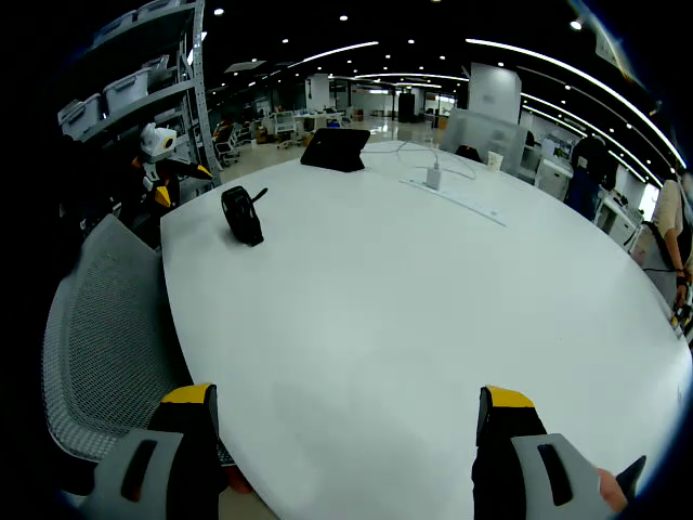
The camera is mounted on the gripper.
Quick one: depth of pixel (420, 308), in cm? 25.8
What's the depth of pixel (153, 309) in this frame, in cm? 25.5
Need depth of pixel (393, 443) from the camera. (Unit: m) 0.153
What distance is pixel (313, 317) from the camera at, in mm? 251
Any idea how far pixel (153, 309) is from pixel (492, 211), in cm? 69.4
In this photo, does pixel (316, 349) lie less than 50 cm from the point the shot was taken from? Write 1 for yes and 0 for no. 1
